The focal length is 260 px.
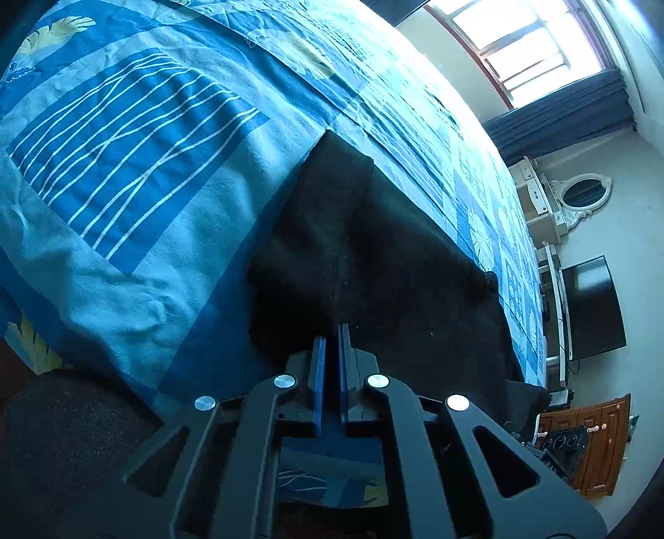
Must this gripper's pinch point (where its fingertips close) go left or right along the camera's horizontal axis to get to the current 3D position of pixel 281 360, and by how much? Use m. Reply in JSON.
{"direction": "left", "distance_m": 0.024}

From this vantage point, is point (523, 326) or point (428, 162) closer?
point (428, 162)

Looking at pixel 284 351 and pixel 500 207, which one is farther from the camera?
pixel 500 207

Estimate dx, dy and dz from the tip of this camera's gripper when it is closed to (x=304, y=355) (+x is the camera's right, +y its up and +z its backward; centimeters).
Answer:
(-1.0, 0.2, 3.7)

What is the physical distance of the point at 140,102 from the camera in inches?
4.18

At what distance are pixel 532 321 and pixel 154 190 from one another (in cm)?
88.9

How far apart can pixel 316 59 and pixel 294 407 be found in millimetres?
364

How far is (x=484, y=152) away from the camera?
0.81 m

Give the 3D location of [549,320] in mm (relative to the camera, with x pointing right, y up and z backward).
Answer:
(1728, -413, -1451)

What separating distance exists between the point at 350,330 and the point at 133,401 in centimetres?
12.6

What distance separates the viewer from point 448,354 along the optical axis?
0.22 metres

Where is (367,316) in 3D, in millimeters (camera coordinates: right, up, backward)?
(23, -31, -162)

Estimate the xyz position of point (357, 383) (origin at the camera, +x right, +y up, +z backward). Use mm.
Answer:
(8, -37, -77)

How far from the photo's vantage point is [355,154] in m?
0.19

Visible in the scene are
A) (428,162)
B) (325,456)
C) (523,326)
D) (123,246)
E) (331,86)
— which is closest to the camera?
(123,246)

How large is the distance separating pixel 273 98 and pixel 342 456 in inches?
10.97

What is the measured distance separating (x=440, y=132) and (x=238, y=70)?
0.45 metres

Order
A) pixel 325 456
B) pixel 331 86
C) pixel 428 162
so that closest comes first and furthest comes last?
1. pixel 325 456
2. pixel 331 86
3. pixel 428 162

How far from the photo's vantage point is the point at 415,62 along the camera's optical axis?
2.257 feet

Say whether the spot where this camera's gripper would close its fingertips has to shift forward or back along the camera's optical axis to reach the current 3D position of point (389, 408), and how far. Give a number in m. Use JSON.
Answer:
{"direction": "back", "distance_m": 0.069}

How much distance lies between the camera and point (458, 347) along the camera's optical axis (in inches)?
9.19

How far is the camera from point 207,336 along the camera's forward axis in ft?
0.35

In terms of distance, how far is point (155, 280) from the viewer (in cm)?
9.9

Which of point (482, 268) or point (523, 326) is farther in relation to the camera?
point (523, 326)

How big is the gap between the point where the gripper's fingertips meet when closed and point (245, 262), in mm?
59

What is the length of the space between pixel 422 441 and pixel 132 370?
0.380ft

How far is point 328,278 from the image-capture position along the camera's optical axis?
0.14m
